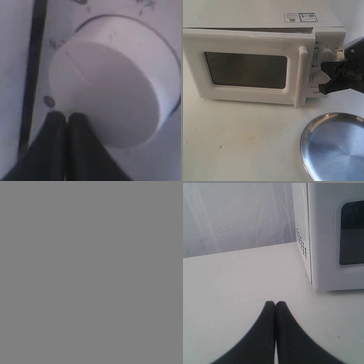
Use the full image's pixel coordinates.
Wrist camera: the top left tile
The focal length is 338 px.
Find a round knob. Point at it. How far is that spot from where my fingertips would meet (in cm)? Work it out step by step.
Where the fingertips would meet: at (65, 138), depth ≈ 12.0 cm
Round knob: at (115, 93), depth ≈ 10.3 cm
Ahead = object depth - fingertip depth = 10.3 - 12.0 = -1.7 cm
Right of the fingertips ≈ 1.5 cm
Down from the fingertips ≈ -1.8 cm
Total distance = √(ahead² + right² + down²) = √((-1.7)² + 1.5² + (-1.8)²) = 2.9 cm
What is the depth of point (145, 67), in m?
0.096
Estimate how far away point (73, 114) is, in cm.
11.2
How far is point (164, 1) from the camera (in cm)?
10.1
